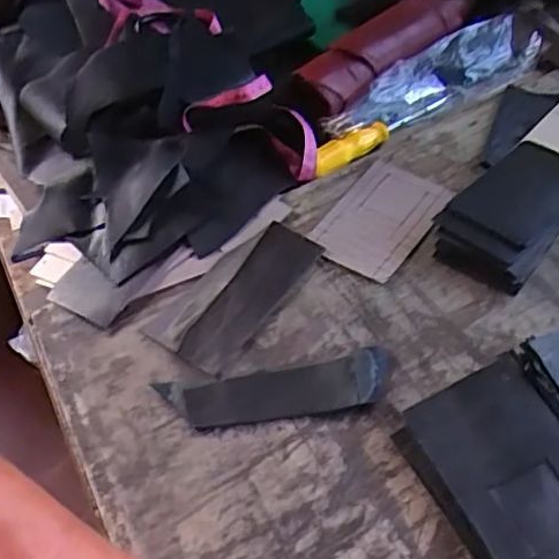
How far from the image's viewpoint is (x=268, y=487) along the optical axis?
471 mm

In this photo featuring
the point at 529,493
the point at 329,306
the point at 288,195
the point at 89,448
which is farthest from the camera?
the point at 288,195

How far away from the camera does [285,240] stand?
2.035 ft

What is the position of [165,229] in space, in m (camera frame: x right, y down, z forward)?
(-0.108, -0.048, 0.633)

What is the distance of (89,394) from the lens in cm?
53.8

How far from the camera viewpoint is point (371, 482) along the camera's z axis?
0.466 metres

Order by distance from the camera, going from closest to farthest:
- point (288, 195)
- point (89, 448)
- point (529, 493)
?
1. point (529, 493)
2. point (89, 448)
3. point (288, 195)

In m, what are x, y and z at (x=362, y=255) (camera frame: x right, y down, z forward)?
(0.074, -0.021, 0.592)

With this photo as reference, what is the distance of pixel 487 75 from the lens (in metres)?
0.760

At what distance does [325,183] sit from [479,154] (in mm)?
158

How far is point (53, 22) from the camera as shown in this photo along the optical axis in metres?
0.822

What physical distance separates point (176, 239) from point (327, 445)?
0.249m

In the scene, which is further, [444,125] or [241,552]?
[444,125]

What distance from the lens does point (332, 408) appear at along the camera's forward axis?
0.498 m

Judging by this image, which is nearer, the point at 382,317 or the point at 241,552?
the point at 241,552

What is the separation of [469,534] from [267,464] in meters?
0.144

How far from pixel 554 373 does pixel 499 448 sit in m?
0.071

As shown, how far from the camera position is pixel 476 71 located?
29.86 inches

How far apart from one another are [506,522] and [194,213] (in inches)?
15.03

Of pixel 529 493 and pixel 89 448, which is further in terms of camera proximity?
pixel 89 448

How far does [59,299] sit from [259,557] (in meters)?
0.295

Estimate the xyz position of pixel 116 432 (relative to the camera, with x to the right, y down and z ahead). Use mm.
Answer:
(-124, 116, 511)

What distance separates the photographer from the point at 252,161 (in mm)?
679
